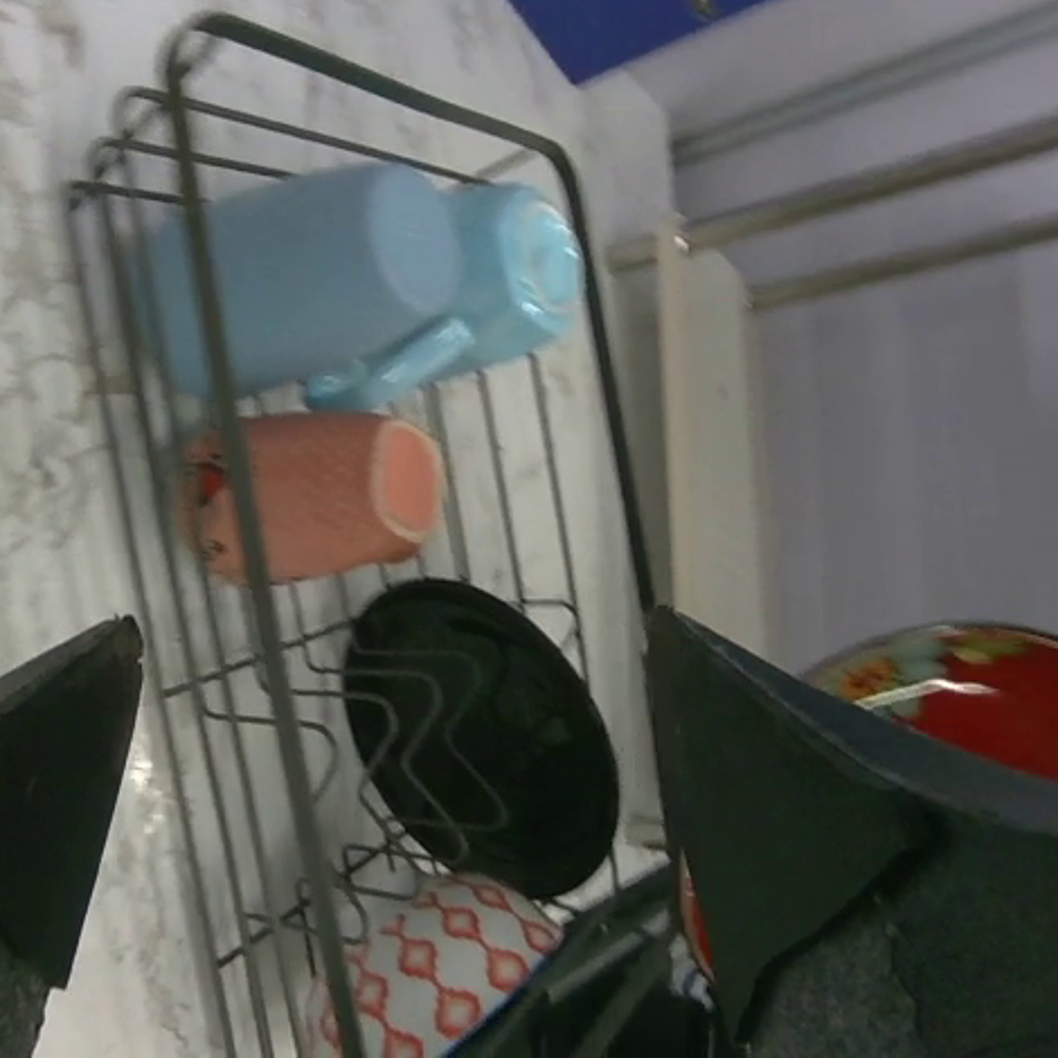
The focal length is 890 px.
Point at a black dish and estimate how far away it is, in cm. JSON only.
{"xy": [494, 770], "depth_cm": 37.5}
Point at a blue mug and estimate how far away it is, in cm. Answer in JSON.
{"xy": [334, 259], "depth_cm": 28.8}
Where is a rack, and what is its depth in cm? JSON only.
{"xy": [269, 845], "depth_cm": 39.0}
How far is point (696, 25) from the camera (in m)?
0.643
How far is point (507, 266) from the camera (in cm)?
34.6
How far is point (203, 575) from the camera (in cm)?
37.3
